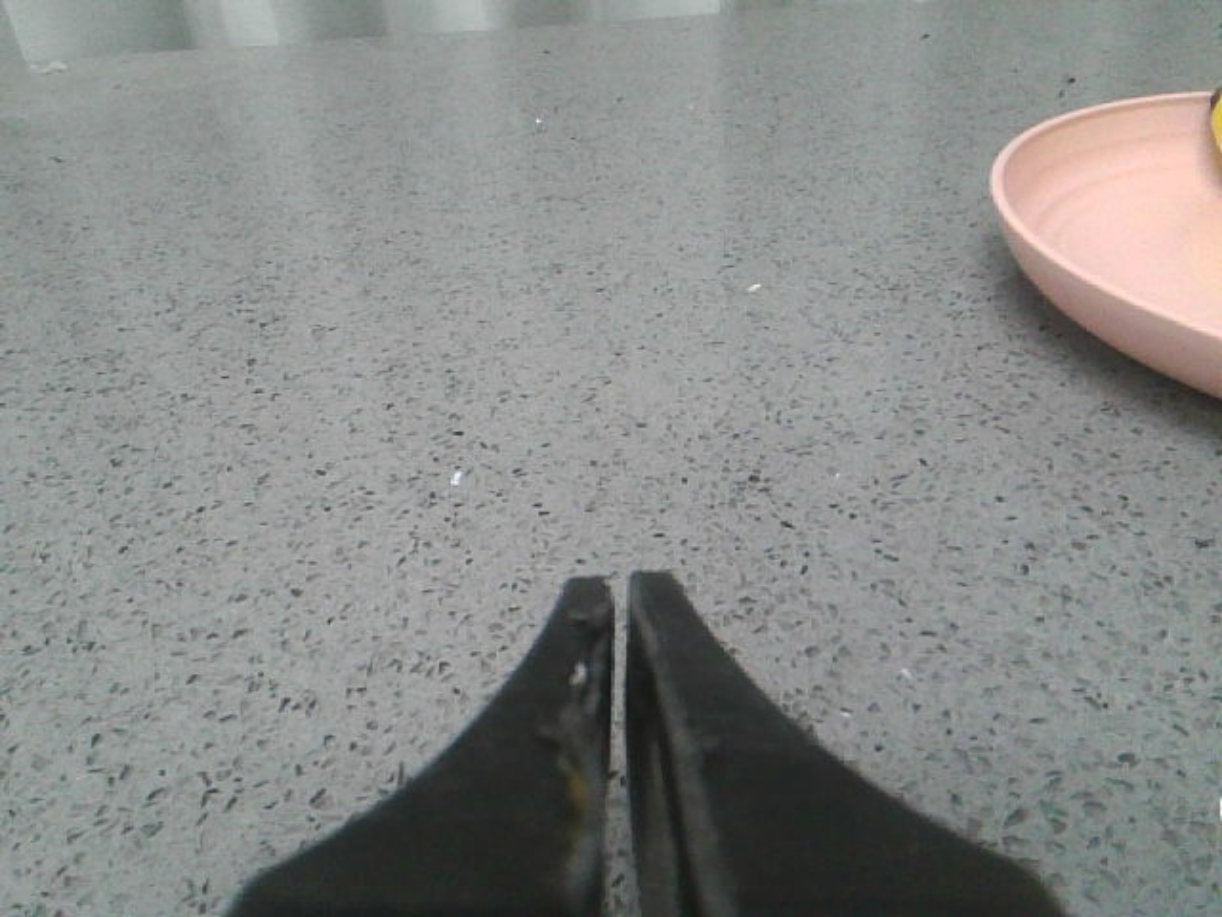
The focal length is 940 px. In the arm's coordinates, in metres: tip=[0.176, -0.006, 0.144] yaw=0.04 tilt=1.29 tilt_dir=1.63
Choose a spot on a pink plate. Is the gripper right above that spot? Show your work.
Pink plate: pixel (1110, 190)
Where the gripper would land: (615, 874)
Error right in the picture ≈ 0.165 m
Error up in the picture ≈ 0.227 m
Picture right, in the arm's axes = (cos(yaw), sin(yaw)) = (cos(0.04), sin(0.04)) = (0.999, 0.040)
Picture up, in the arm's axes = (-sin(yaw), cos(yaw)) = (-0.040, 0.999)
Move = error right * picture right + error up * picture up = 0.165 * (0.999, 0.040) + 0.227 * (-0.040, 0.999) = (0.156, 0.233) m
Goal = tip + move = (0.176, -0.006) + (0.156, 0.233) = (0.332, 0.227) m
Distance to move = sqrt(0.156^2 + 0.233^2) = 0.280 m
Lined up (within 0.02 m)? 0.280 >= 0.02, so no
